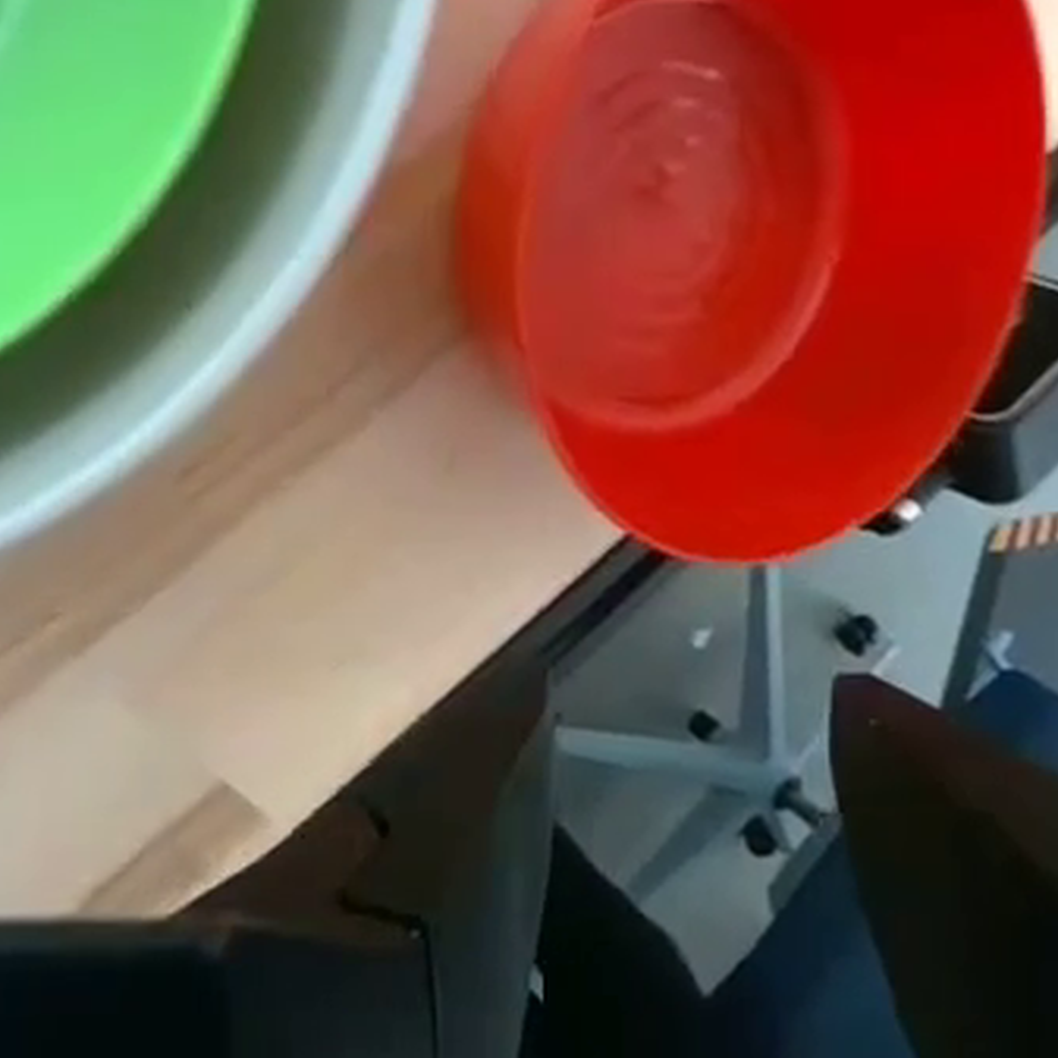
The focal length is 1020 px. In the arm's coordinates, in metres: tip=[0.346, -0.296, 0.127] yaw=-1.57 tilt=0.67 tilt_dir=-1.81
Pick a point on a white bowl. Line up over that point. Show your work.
White bowl: pixel (61, 497)
Where the gripper would land: (304, 422)
Gap right in the picture ≈ -0.049 m
Gap up in the picture ≈ 0.024 m, after correcting for the viewing angle (in raw pixels, the point is below the landing spot)
Picture right, in the arm's axes = (cos(yaw), sin(yaw)) = (cos(-1.57), sin(-1.57)) = (0.001, -1.000)
Picture up, in the arm's axes = (-sin(yaw), cos(yaw)) = (1.000, 0.001)
Move = gap right × picture right + gap up × picture up = -0.049 × (0.001, -1.000) + 0.024 × (1.000, 0.001) = (0.024, 0.049) m
Target = tip + move = (0.346, -0.296) + (0.024, 0.049) = (0.370, -0.247) m
Length of the move = √(0.024² + 0.049²) = 0.055 m
Lined up to begin with (within 0.02 m)? 0.055 ≥ 0.02, so no
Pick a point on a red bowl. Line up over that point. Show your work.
Red bowl: pixel (751, 243)
Where the gripper would land: (304, 422)
Gap right in the picture ≈ 0.103 m
Gap up in the picture ≈ 0.018 m
Picture right, in the arm's axes = (cos(yaw), sin(yaw)) = (cos(-1.57), sin(-1.57)) = (0.001, -1.000)
Picture up, in the arm's axes = (-sin(yaw), cos(yaw)) = (1.000, 0.001)
Move = gap right × picture right + gap up × picture up = 0.103 × (0.001, -1.000) + 0.018 × (1.000, 0.001) = (0.018, -0.103) m
Target = tip + move = (0.346, -0.296) + (0.018, -0.103) = (0.364, -0.399) m
Length of the move = √(0.018² + (-0.103)²) = 0.105 m
Lined up to begin with (within 0.02 m)? 0.105 ≥ 0.02, so no
